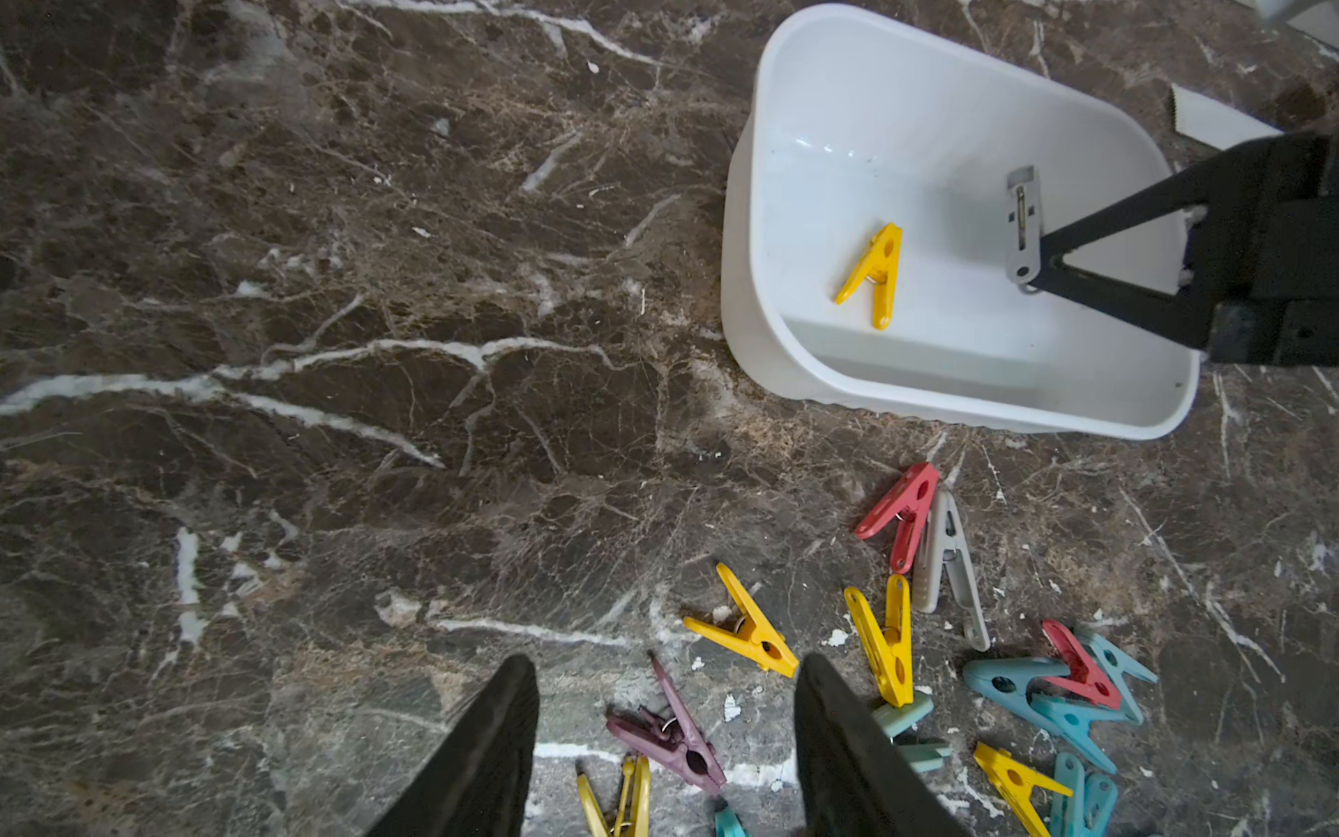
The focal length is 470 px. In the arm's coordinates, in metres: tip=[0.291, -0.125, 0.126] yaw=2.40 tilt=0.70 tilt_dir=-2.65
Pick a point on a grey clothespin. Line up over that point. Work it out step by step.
Grey clothespin: at (946, 553)
Going straight down, the gripper lands at: (592, 590)
Gap right in the picture ≈ 0.185 m
Gap up in the picture ≈ 0.011 m
Picture right, in the arm's axes = (cos(yaw), sin(yaw)) = (cos(2.40), sin(2.40)) = (-0.737, 0.675)
Picture up, in the arm's axes = (-sin(yaw), cos(yaw)) = (-0.675, -0.737)
Move = gap right * picture right + gap up * picture up = 0.185 * (-0.737, 0.675) + 0.011 * (-0.675, -0.737) = (-0.144, 0.117) m
New position = tip + move = (0.291, -0.125) + (-0.144, 0.117) = (0.147, -0.008) m
Distance to move = sqrt((-0.144)^2 + 0.117^2) = 0.186 m
Lined up before the move (within 0.02 m)? 0.186 >= 0.02, so no
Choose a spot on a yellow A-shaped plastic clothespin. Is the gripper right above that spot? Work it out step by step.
Yellow A-shaped plastic clothespin: at (886, 643)
Going straight down, the gripper lands at: (592, 590)
Gap right in the picture ≈ 0.140 m
Gap up in the picture ≈ -0.027 m
Picture right, in the arm's axes = (cos(yaw), sin(yaw)) = (cos(2.40), sin(2.40)) = (-0.737, 0.675)
Picture up, in the arm's axes = (-sin(yaw), cos(yaw)) = (-0.675, -0.737)
Move = gap right * picture right + gap up * picture up = 0.140 * (-0.737, 0.675) + (-0.027) * (-0.675, -0.737) = (-0.085, 0.114) m
New position = tip + move = (0.291, -0.125) + (-0.085, 0.114) = (0.206, -0.011) m
Distance to move = sqrt((-0.085)^2 + 0.114^2) = 0.142 m
Lined up (within 0.02 m)? 0.142 >= 0.02, so no
